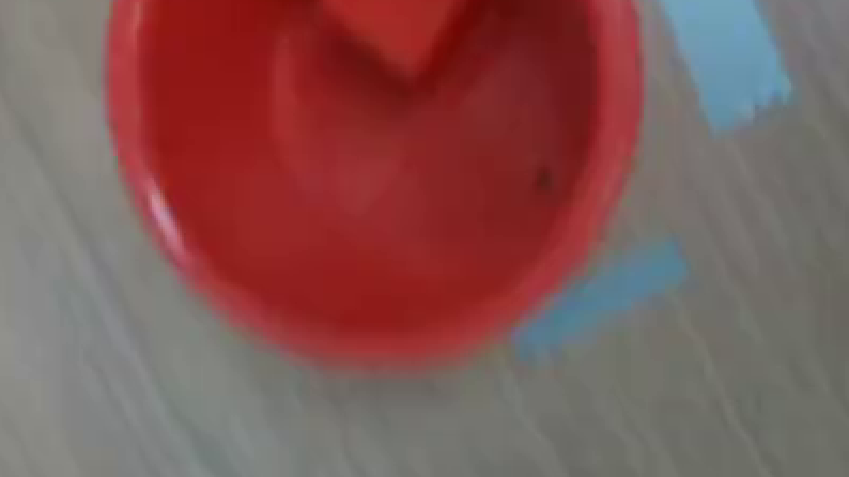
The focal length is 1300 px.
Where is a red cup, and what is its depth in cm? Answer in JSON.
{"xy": [375, 90], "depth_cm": 29.6}
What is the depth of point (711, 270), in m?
0.292
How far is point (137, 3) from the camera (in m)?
0.234
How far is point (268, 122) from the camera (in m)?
0.298
